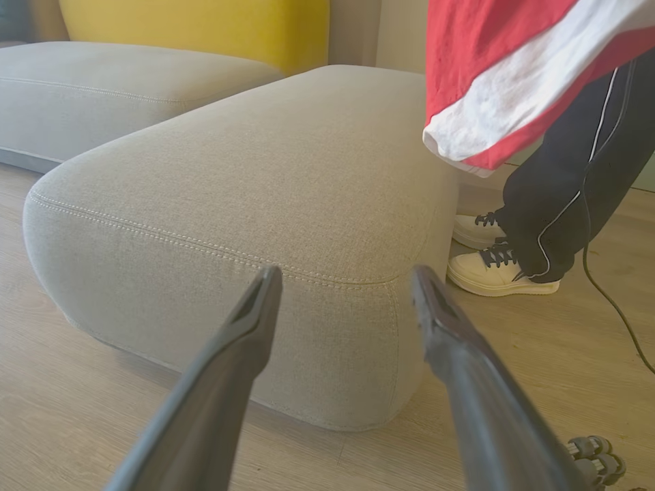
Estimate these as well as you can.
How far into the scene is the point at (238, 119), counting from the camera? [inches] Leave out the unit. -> 22.8
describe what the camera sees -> A light grey upholstered seat fills the middle of the view, with a yellow backrest behind it, a person in a red and white top and dark pants standing on the right, and two gripper fingers in front.
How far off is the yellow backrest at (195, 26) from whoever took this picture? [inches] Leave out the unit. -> 45.7
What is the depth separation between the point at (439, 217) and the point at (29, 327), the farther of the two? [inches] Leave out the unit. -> 9.2
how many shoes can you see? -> Two shoes
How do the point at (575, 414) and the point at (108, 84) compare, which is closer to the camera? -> point at (575, 414)
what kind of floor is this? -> It's a light wood-look floor.
